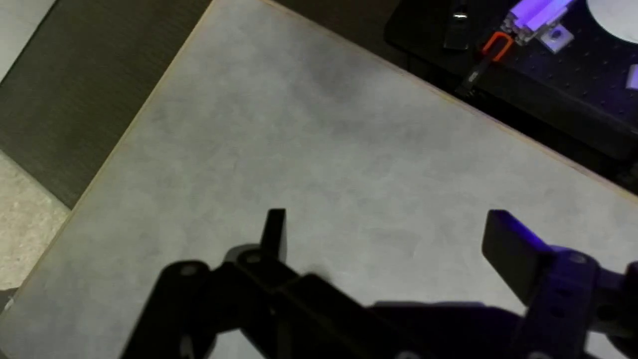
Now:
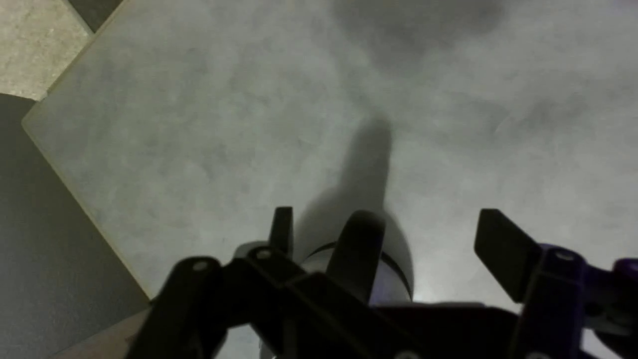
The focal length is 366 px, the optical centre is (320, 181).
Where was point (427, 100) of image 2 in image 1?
[350, 239]
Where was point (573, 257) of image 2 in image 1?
on the gripper
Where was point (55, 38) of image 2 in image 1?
[17, 211]
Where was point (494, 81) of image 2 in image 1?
[398, 213]
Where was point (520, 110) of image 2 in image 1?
[426, 233]
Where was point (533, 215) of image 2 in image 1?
hidden
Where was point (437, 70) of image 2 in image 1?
[351, 213]
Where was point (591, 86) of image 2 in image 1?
[474, 202]
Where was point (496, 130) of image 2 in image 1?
[412, 253]
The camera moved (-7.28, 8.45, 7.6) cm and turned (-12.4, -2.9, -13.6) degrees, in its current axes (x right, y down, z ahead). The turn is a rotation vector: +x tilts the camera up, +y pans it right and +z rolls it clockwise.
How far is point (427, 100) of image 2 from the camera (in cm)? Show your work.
Match in image 1: (350, 239)
Lens distortion: small
With the camera's turn undone = (350, 239) rotated by (12.4, 2.9, 13.6) degrees = (363, 168)
Disparity in y = 168 − 100 = 68 px
Pixels from centre = 168 − 181 = -13 px
Depth = (focal length × move down − pixels from centre × move ahead) ÷ disparity = (366 × 8.45 − (-13) × 7.6) ÷ 68 = (3092.7 − (-98.8)) ÷ 68 = 3191.5 ÷ 68 = 46.9 cm
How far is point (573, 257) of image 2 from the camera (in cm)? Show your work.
Match in image 1: it moves with the camera, so can't triangulate
Depth by eye ≈ 11.7 cm
